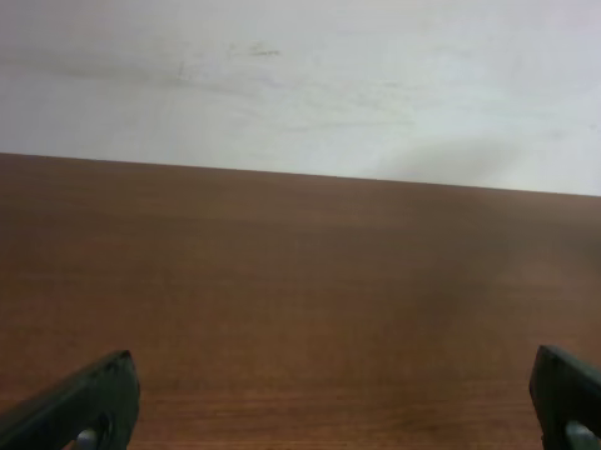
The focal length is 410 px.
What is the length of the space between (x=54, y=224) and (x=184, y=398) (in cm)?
28.2

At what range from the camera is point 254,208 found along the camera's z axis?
1.730ft

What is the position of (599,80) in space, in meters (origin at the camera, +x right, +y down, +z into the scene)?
(0.437, -0.212, 0.552)

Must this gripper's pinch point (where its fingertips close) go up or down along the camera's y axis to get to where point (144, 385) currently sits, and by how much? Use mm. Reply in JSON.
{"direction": "down", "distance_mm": 79}

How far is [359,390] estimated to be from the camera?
29.7 centimetres

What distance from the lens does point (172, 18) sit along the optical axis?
52.4 centimetres

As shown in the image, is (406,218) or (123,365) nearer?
(123,365)

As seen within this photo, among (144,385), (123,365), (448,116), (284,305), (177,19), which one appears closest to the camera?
(123,365)

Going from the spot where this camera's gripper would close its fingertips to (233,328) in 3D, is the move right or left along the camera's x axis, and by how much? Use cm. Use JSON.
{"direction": "left", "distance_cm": 6.3}

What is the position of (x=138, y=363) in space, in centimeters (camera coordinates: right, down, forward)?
(-11.9, 10.2, 31.0)

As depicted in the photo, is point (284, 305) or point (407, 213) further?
point (407, 213)

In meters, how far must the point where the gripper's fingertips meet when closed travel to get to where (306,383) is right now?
0.223

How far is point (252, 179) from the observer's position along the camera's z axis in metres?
0.597

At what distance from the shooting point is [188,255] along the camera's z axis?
0.430 meters

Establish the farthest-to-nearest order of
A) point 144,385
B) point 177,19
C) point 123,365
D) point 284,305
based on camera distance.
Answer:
point 177,19 → point 284,305 → point 144,385 → point 123,365

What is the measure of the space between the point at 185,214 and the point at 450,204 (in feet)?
1.188

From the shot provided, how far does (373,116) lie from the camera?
1.910 feet

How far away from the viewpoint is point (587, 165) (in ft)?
2.029

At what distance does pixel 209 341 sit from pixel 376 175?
1.286ft

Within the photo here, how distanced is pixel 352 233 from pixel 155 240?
0.220 m

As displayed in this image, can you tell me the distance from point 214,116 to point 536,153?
0.494 meters

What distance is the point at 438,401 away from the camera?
0.954ft

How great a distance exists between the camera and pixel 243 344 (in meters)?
0.330

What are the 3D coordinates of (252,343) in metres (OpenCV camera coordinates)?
(-0.038, 0.095, 0.332)

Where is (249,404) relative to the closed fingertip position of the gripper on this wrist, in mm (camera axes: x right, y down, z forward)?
(-43, 91, 190)

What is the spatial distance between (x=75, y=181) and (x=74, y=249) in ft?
0.536

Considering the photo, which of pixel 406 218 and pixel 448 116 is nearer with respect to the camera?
pixel 406 218
